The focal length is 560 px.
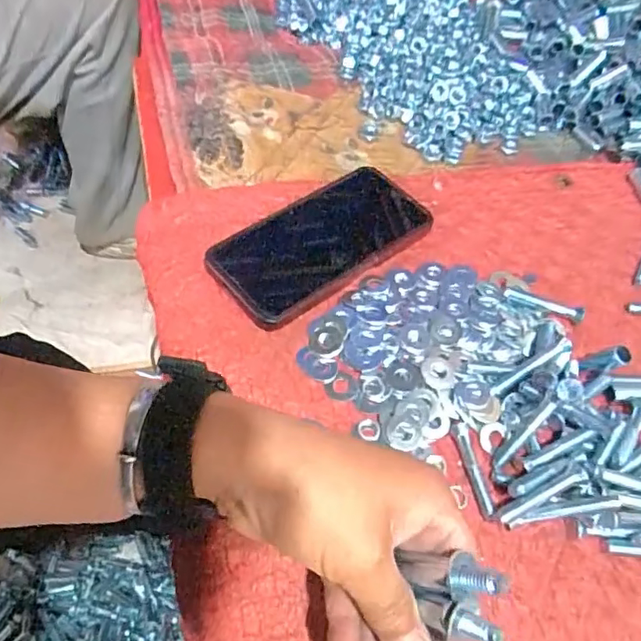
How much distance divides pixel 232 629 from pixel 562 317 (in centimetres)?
29.9

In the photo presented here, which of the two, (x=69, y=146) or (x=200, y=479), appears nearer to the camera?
(x=200, y=479)

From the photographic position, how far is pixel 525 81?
564 mm

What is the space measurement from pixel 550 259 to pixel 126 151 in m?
0.566

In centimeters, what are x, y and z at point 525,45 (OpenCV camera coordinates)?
(20.9, -28.4, 61.8)

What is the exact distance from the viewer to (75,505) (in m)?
0.237

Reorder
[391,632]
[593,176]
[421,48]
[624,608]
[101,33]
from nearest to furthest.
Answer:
[391,632], [624,608], [593,176], [421,48], [101,33]

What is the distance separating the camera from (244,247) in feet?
1.321

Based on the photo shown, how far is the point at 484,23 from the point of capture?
63.0 cm

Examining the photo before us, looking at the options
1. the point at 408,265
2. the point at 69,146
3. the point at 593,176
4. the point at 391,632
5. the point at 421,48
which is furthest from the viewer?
the point at 69,146

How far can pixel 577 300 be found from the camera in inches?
16.82

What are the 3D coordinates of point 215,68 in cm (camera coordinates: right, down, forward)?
(-10.3, -23.8, 53.6)

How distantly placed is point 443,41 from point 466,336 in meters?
0.339

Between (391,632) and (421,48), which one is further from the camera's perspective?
(421,48)

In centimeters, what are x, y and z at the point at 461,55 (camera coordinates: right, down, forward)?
(13.1, -25.3, 56.5)

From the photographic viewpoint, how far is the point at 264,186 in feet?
1.480

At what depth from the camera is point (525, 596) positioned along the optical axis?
30.4 cm

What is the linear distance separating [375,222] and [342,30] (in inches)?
11.41

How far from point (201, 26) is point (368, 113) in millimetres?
215

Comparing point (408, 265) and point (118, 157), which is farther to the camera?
point (118, 157)

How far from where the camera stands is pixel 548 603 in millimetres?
303

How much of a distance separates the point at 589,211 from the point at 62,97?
2.037ft

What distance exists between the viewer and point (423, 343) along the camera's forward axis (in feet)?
1.249
